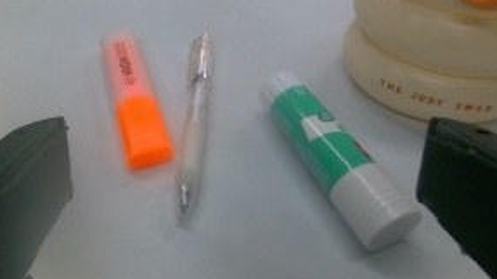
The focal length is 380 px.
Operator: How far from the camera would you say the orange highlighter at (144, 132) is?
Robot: Approximately 19.2 centimeters.
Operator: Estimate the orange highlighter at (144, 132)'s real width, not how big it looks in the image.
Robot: Best guess: 2.2 centimeters.
